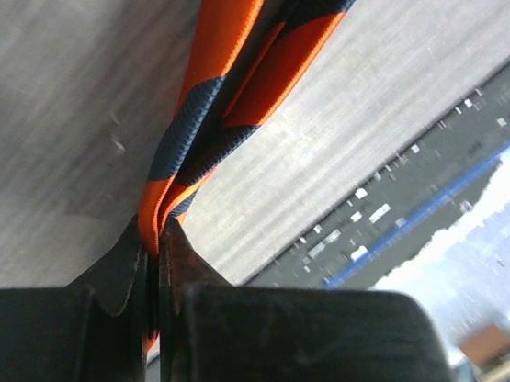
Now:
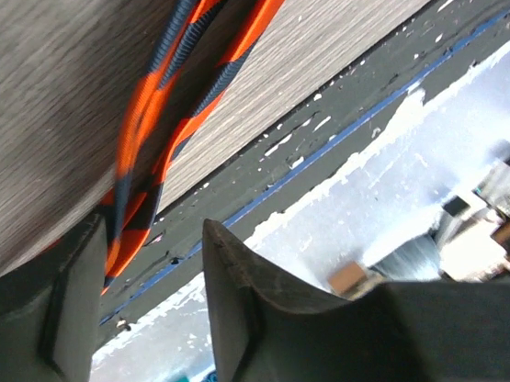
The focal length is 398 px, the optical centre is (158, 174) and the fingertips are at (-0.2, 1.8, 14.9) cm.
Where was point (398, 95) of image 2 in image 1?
[485, 165]
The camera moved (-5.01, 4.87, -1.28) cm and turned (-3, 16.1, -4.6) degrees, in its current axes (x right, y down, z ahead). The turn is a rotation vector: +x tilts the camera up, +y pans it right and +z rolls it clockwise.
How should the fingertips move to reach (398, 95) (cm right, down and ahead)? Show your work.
In image 1: (485, 165)
Lens distortion: small
Corrected for the turn = (485, 165) rotated by (3, -16.1, 4.6) degrees = (330, 165)
Disparity in y = 165 - 95 = 70 px
Pixels from centre = 165 - 174 = -9 px
Depth = (focal length × move down - pixels from centre × move ahead) / disparity = (398 × 4.87 - (-9) × (-1.28)) / 70 = (1938.26 - 11.52) / 70 = 1926.74 / 70 = 27.5 cm
Right of the camera ≈ 16.7 cm
Down from the camera ≈ -5.6 cm
Offset = (right, down, depth) - fingertips = (16.7, -5.6, 27.5) - (-0.2, 1.8, 14.9) = (16.9, -7.4, 12.6) cm
Between the fingers? no
